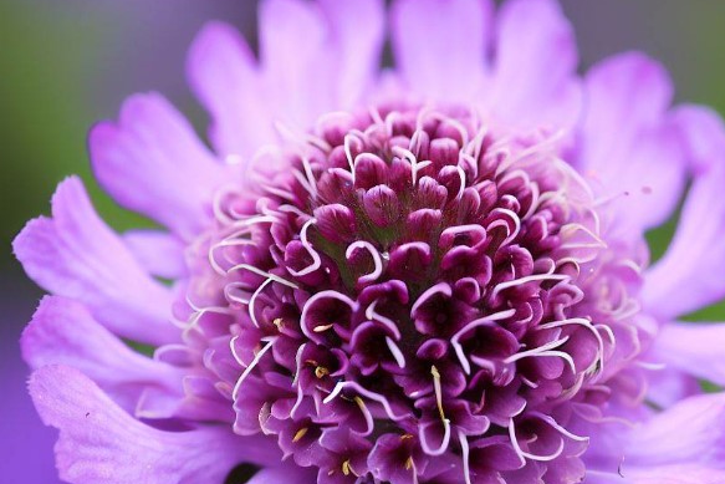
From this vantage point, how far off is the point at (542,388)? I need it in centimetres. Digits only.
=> 10.8
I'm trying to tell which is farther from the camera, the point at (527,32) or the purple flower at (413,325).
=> point at (527,32)
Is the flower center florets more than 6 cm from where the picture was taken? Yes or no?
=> yes
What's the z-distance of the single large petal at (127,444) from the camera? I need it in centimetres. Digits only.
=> 10.5
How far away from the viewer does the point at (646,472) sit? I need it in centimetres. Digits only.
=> 11.0
